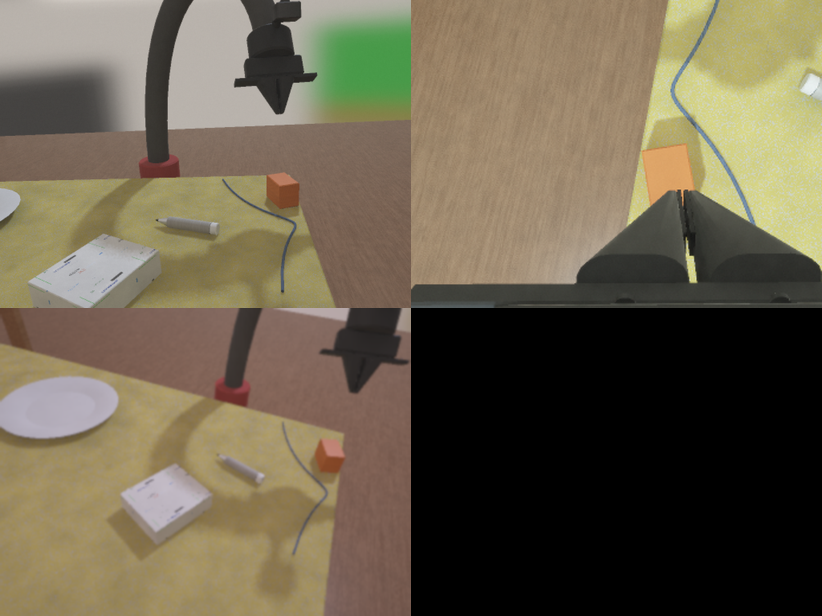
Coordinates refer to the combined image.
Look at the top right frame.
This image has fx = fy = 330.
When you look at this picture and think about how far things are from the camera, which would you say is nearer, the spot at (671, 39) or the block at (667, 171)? block at (667, 171)
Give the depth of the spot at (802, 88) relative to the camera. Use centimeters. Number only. 26
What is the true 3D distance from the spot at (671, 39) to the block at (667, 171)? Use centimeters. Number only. 13
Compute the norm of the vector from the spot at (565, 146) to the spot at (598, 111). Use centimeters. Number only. 17
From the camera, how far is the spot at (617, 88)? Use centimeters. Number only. 123
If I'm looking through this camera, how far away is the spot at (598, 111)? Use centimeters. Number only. 123
